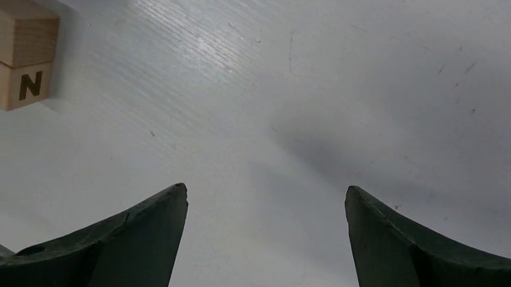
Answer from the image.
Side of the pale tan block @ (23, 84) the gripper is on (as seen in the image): right
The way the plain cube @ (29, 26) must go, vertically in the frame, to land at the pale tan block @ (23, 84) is down.
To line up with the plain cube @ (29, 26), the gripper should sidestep left.
